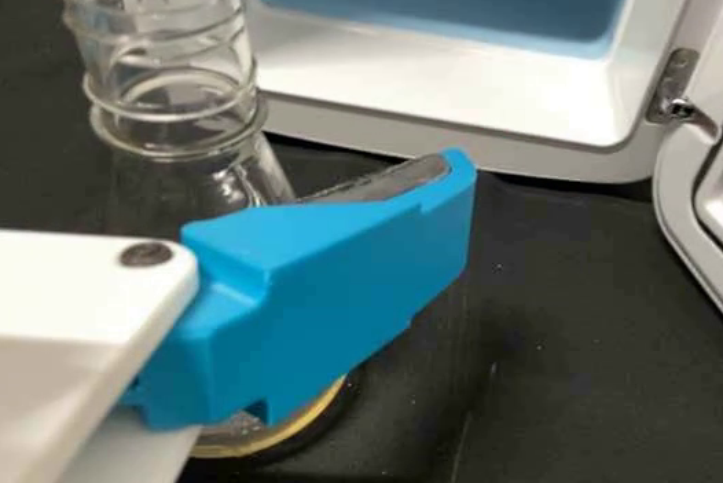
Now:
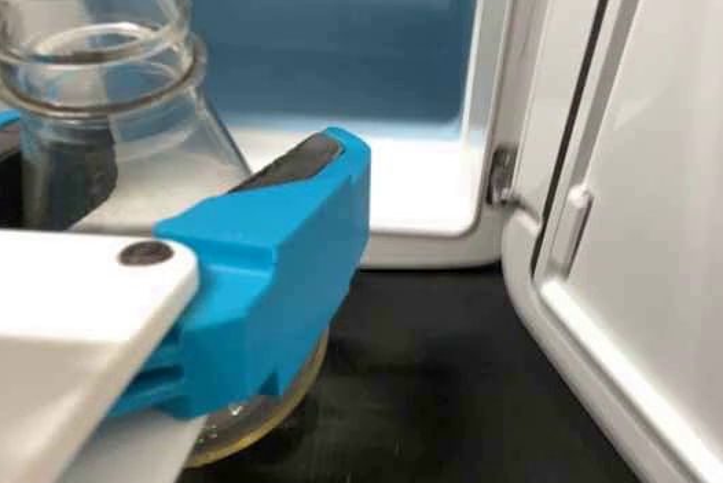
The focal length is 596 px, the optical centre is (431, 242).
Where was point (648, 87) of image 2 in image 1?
out of view
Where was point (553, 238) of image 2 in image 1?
out of view
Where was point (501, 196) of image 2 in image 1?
[673, 101]
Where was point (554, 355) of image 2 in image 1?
[707, 276]
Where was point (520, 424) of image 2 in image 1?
[667, 338]
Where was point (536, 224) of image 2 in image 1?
[711, 135]
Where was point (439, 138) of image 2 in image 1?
[582, 54]
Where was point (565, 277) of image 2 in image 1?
out of view
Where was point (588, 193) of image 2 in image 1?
out of view
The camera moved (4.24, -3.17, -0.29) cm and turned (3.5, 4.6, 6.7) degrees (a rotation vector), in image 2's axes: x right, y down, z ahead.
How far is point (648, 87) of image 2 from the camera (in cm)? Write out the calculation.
Match in image 1: out of view, so can't triangulate
Depth by eye ≈ 18.8 cm
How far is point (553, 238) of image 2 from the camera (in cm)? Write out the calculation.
Match in image 1: out of view, so can't triangulate
Depth by eye ≈ 24.1 cm
